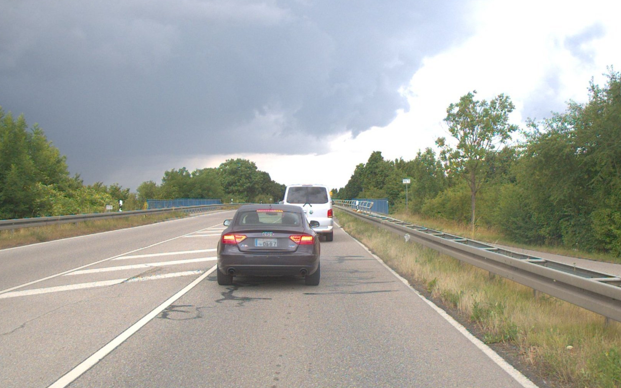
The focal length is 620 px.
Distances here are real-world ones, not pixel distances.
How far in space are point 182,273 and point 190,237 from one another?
11.6 m

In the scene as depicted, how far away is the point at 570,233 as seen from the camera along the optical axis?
1890 cm

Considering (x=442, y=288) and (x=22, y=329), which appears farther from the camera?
(x=442, y=288)

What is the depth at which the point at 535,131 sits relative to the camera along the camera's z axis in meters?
18.8

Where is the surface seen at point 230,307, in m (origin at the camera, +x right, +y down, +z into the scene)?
(-1.13, 1.54, 8.78)

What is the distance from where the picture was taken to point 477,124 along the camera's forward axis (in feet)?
99.2

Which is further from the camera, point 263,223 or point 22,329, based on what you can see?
point 263,223

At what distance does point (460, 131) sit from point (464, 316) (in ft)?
79.9

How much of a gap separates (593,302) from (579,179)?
47.3ft

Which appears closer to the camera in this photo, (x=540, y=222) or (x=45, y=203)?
(x=540, y=222)

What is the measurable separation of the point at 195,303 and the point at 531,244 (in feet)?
49.8

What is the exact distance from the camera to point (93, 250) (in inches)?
717

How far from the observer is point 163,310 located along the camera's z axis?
8.50 meters

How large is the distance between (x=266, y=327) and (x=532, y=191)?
51.2 feet

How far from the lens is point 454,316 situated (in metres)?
8.17

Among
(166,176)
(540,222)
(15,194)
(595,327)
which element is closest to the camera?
(595,327)

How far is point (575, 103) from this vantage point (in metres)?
18.7

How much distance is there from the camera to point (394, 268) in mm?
13707

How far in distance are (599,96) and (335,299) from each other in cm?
1272

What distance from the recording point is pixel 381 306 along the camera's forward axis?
29.1 feet

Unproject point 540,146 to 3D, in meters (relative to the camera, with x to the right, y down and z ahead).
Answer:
(6.93, -1.35, 18.52)

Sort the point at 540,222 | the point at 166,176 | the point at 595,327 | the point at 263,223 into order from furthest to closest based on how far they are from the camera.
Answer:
the point at 166,176, the point at 540,222, the point at 263,223, the point at 595,327

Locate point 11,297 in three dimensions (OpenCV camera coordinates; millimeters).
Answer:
(-4584, 1513, 9588)
